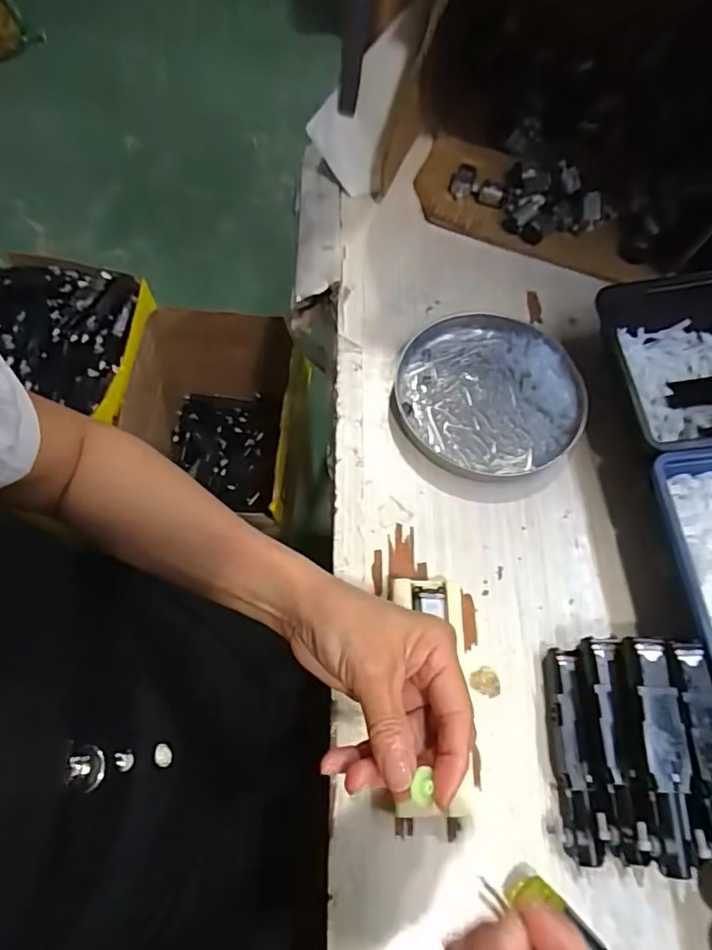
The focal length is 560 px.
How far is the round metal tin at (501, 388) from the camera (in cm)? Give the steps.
Edge pixels: (390, 397), (587, 397)
True size ~ 15.5 cm
Apparent size = 587 - 390 = 197 px
Depth = focal length * true size / apparent size = 560 * 15.5 / 197 = 44.1 cm
